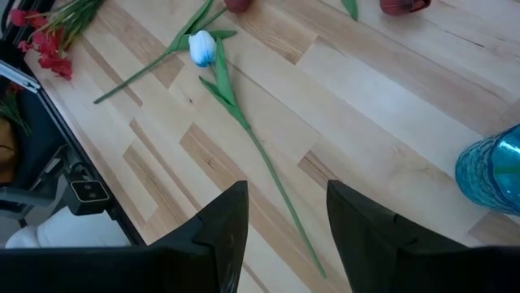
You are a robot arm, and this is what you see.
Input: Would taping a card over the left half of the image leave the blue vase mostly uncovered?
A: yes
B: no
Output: A
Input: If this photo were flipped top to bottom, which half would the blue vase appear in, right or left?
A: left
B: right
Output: B
